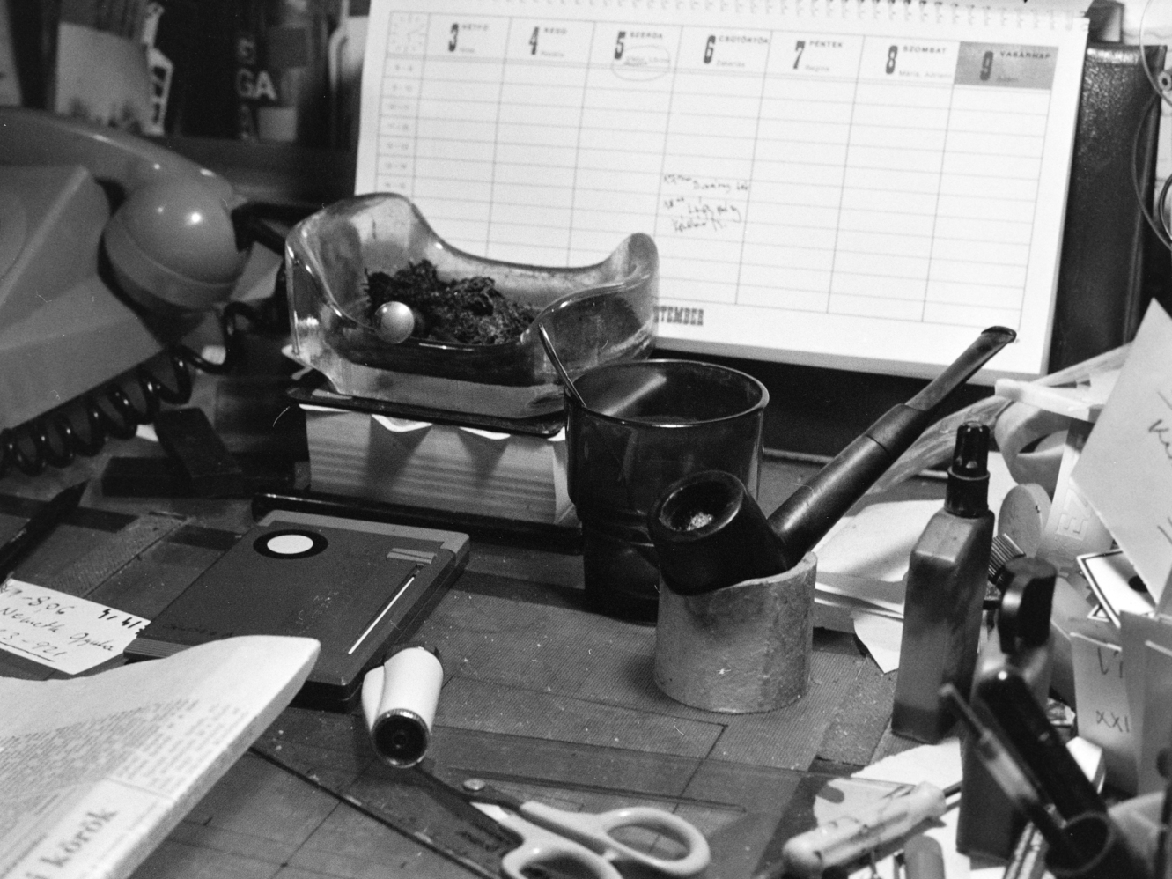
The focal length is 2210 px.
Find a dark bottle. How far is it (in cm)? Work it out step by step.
Pixel: (947, 593)
Edges: (918, 740), (978, 424)
Apparent span = √((978 − 918)² + (740 − 424)²) = 322 px
Real span ≈ 10.5 cm
Distance = focal length × real span / apparent span = 2210 × 10.5 / 322 = 72.1 cm
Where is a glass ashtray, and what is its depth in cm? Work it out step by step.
Pixel: (458, 368)
Edges: (289, 294), (652, 336)
Apparent span = √((652 − 289)² + (336 − 294)²) = 365 px
Real span ≈ 15.2 cm
Distance = focal length × real span / apparent span = 2210 × 15.2 / 365 = 92.0 cm
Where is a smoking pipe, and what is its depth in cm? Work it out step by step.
Pixel: (775, 543)
Edges: (662, 572), (1014, 336)
Apparent span = √((1014 − 662)² + (572 − 336)²) = 424 px
Real span ≈ 14.4 cm
Distance = focal length × real span / apparent span = 2210 × 14.4 / 424 = 75.1 cm
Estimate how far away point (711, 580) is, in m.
0.74
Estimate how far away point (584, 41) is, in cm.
100.2
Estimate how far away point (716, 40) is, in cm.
98.1
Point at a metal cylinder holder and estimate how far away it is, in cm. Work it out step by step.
Pixel: (737, 642)
Edges: (654, 676), (810, 613)
Apparent span = √((810 − 654)² + (676 − 613)²) = 168 px
Real span ≈ 5.7 cm
Distance = focal length × real span / apparent span = 2210 × 5.7 / 168 = 75.0 cm
